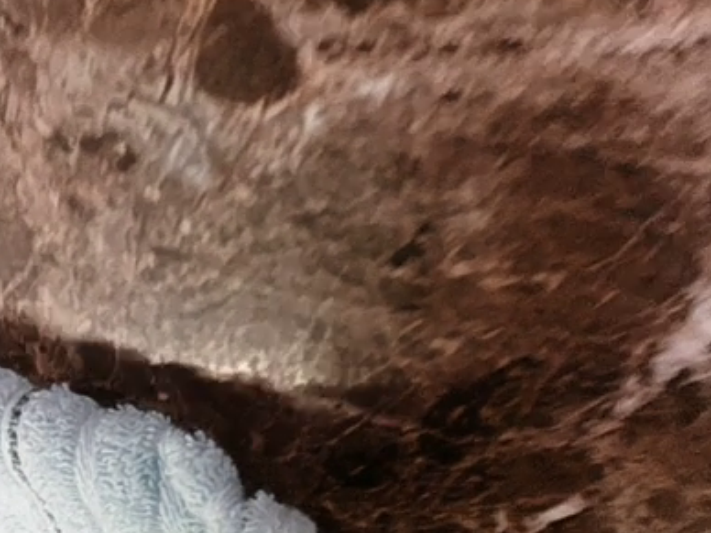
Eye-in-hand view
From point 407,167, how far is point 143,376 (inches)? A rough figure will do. 2 in.
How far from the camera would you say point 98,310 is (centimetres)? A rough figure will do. 10 cm.
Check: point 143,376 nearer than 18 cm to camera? Yep.
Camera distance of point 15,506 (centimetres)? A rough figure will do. 11 cm.
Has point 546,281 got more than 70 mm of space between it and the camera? Yep.
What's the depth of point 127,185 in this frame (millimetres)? 94 mm.
